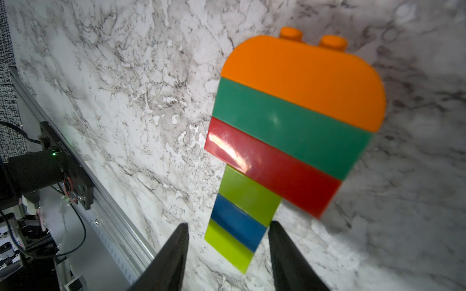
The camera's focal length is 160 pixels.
The in-plane displacement between the gripper axis and the green brick at (253, 198) amounts to 1 cm to the right and 2 cm up.
In camera coordinates, the green brick at (253, 198) has a depth of 9 cm.
